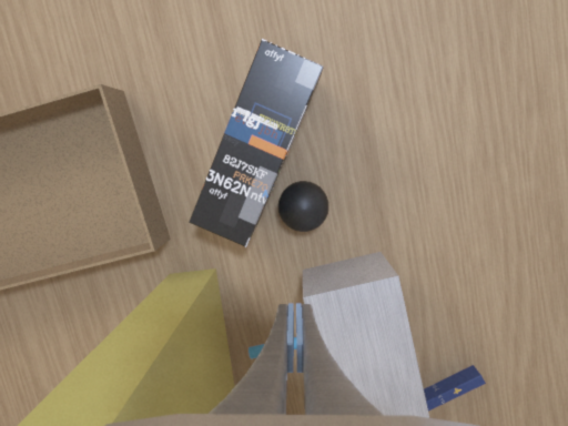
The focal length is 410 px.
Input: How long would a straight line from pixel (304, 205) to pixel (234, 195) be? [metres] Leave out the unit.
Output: 0.053
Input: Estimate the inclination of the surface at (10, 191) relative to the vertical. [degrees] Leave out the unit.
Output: 90
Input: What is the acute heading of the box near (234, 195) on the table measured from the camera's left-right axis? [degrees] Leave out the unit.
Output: 67
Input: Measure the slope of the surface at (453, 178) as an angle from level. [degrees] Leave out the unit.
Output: 0
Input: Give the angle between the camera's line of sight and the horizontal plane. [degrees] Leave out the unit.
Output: 80
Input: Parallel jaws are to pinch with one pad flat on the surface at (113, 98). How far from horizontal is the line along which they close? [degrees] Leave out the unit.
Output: 0
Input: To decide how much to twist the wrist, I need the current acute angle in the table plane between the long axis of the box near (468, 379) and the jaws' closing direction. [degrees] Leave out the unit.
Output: 30
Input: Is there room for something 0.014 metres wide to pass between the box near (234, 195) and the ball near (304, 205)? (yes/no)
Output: no
